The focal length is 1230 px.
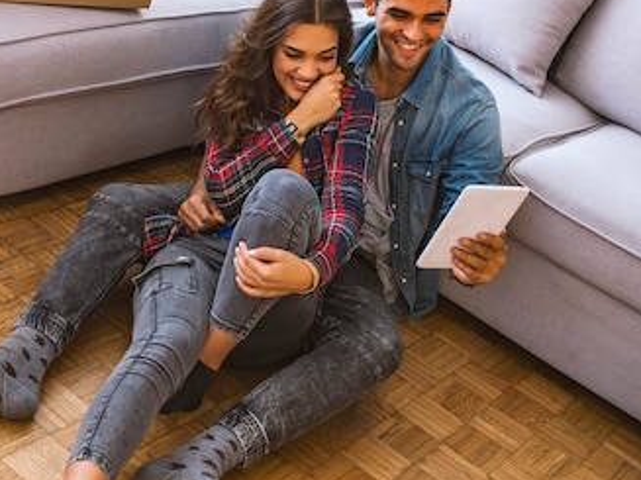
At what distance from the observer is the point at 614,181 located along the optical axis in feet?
7.81

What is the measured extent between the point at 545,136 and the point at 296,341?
30.1 inches

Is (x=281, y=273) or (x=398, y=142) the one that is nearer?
(x=281, y=273)

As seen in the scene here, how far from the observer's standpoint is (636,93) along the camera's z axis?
2.64 m

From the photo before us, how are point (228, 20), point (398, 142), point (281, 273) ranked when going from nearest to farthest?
point (281, 273), point (398, 142), point (228, 20)

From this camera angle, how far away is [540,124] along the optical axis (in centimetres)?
253

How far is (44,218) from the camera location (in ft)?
7.77

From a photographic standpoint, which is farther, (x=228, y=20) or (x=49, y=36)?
(x=228, y=20)

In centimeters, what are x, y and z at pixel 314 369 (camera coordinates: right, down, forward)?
(-1, 21, 198)

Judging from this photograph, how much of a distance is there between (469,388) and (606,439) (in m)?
0.27

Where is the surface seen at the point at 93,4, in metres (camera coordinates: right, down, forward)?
(-0.42, -0.44, 2.27)

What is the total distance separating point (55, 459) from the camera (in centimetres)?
179

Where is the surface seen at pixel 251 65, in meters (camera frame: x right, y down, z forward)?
(-0.11, -0.29, 2.02)

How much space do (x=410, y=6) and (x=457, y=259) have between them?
1.41ft

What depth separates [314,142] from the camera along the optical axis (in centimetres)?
205

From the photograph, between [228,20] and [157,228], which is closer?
[157,228]

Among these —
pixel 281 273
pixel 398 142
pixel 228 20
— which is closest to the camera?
pixel 281 273

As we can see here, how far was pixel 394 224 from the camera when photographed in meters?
2.20

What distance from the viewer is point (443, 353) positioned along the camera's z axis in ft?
8.03

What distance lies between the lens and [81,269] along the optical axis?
200 cm

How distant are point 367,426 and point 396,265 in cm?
29

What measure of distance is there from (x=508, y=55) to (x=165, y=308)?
1.17m

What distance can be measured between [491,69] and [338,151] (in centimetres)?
82
